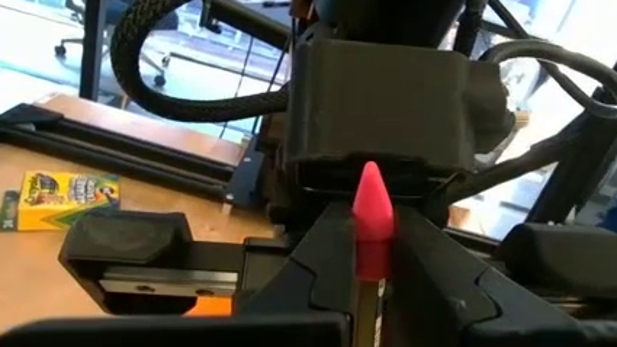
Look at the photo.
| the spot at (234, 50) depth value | 3.435 metres |
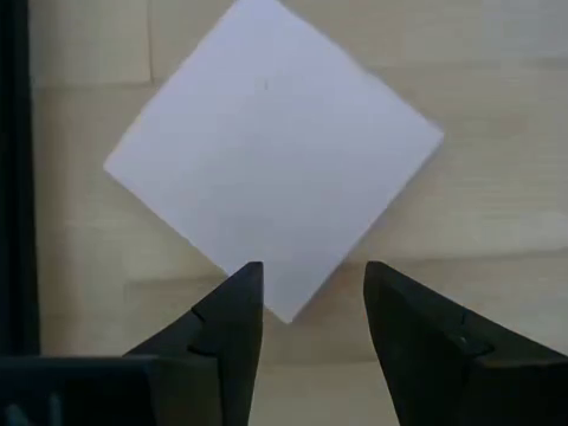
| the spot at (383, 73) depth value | 0.129 metres |
